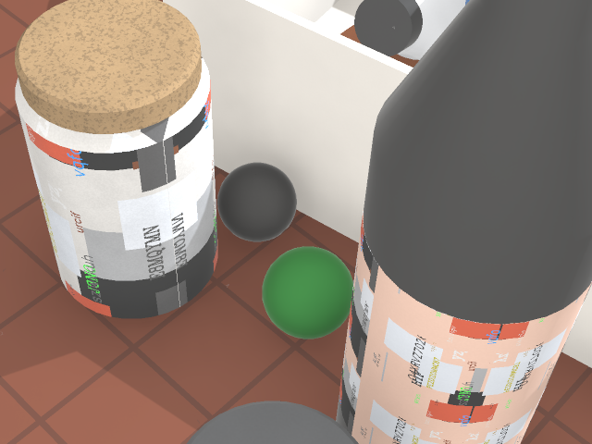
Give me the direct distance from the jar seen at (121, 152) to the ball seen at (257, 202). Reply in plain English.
I'd say 10.8 cm.
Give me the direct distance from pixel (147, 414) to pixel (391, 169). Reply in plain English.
I'd say 21.0 cm.
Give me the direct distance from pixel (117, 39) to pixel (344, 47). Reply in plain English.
I'd say 9.6 cm.
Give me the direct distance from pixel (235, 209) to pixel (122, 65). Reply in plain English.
I'd say 11.7 cm.
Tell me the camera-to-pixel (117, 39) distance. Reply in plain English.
Roughly 38.3 cm from the viewpoint.
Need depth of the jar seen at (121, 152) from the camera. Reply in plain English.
Somewhere near 37.1 cm.
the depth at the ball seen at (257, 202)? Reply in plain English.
That's 46.6 cm.
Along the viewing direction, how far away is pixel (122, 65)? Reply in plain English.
Depth: 37.3 cm.
